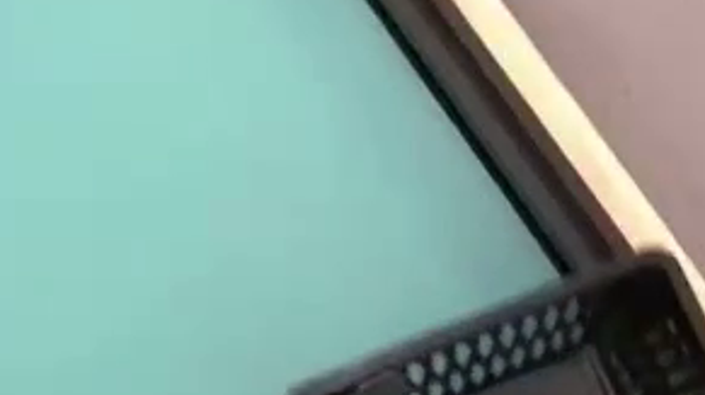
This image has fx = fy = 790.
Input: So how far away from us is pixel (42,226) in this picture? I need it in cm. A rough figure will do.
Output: approximately 27 cm
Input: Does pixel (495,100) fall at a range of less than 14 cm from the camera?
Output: no
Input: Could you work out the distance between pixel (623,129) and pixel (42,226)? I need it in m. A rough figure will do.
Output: approximately 1.10 m
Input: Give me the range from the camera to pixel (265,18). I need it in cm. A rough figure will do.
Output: approximately 31 cm
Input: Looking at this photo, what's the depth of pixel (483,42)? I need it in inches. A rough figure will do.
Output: approximately 11 in
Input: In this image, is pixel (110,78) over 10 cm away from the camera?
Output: yes
